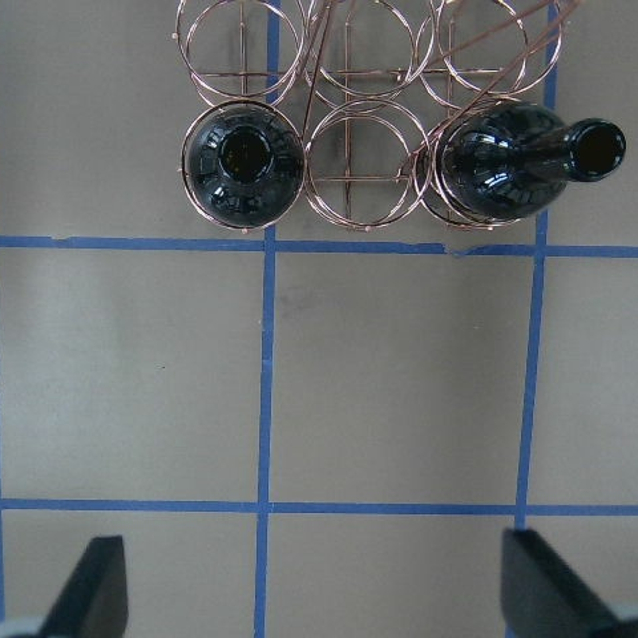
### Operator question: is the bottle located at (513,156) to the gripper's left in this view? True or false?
false

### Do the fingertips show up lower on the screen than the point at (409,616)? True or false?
false

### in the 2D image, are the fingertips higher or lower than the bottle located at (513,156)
lower

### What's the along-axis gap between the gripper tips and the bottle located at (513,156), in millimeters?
198

